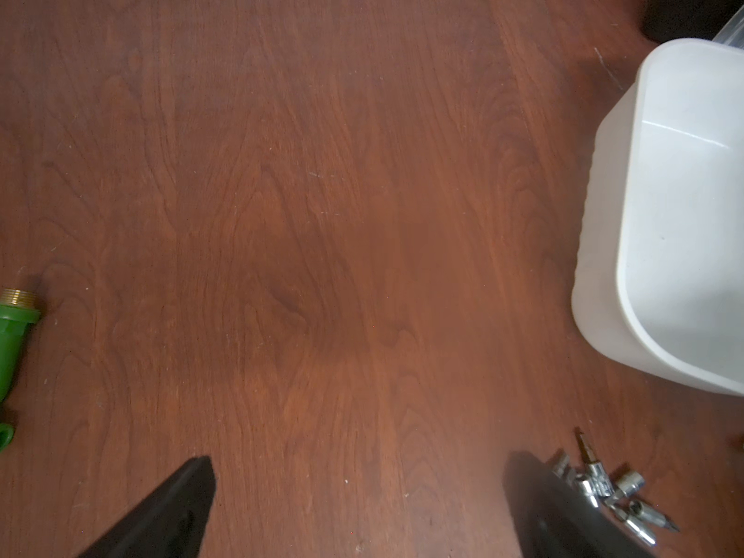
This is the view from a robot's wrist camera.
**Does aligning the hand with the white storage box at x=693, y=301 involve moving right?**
Yes

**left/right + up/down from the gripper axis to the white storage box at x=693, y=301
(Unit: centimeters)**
right: 27.7 and down: 4.2

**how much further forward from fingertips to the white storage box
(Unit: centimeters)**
16.5

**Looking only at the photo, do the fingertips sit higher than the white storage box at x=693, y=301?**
No

